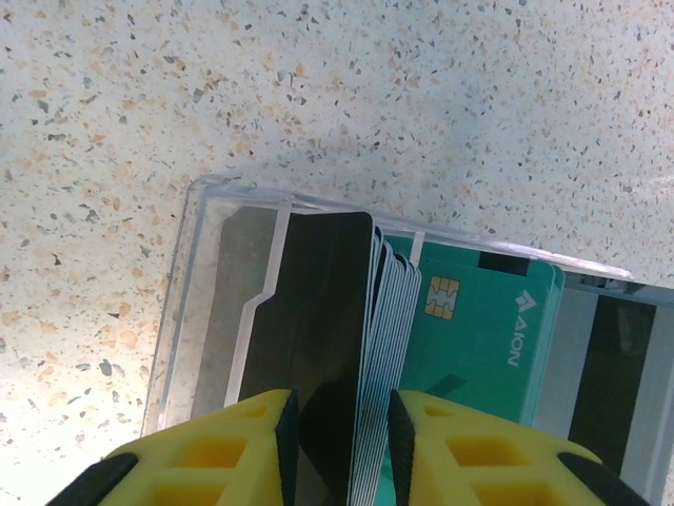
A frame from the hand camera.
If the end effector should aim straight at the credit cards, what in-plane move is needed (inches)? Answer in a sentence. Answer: In the wrist camera view, aligning the jaws with the credit cards takes a move of 1.2 in right and 0.4 in up.
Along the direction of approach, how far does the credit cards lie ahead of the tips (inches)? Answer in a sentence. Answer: The axial distance from the jaws to the credit cards is 0.9 in.
